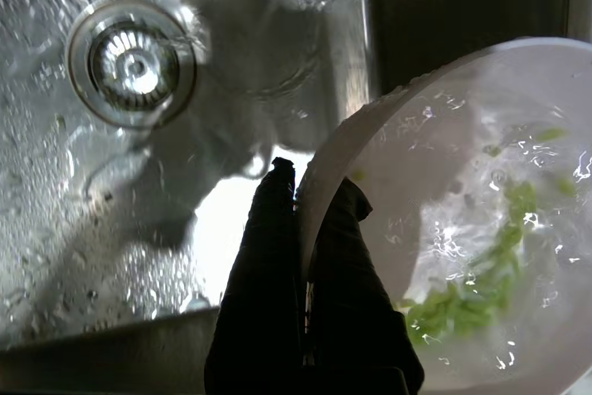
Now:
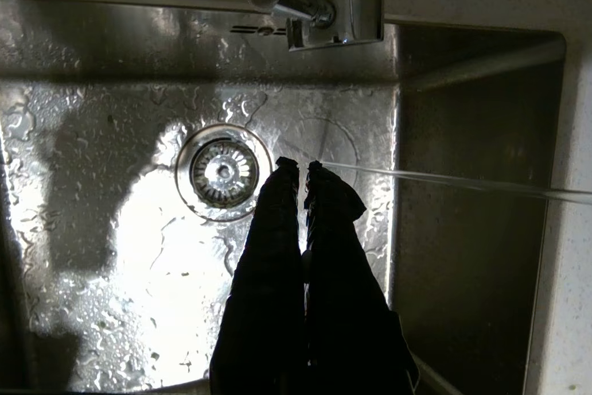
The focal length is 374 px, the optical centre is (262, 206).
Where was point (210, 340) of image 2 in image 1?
[152, 275]
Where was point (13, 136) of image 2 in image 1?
out of view
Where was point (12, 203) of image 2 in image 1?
out of view
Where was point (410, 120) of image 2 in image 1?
out of view
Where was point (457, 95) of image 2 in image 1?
out of view
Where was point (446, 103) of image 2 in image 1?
out of view
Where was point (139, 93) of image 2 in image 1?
out of view
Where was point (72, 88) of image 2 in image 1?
out of view
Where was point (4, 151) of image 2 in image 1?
out of view
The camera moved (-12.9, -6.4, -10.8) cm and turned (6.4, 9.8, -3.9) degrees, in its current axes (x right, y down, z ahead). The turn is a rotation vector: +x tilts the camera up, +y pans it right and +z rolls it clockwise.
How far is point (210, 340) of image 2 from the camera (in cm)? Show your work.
Same point in image 1: (152, 275)
Lens distortion: small
With the camera's turn undone = (152, 275) rotated by (-6.4, -9.8, 3.9) degrees = (67, 315)
Parallax in x = 67 - 210 = -143 px
Pixels from centre = 67 - 262 = -195 px
Depth = (focal length * move right - pixels from centre * move ahead) / parallax = (374 * (-12.9) - (-195) * (-10.8)) / (-143) = (-4824.6 - 2106) / (-143) = -6930.6 / (-143) = 48.5 cm
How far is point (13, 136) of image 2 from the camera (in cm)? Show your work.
Same point in image 1: out of view, so can't triangulate
Depth ≈ 38.0 cm
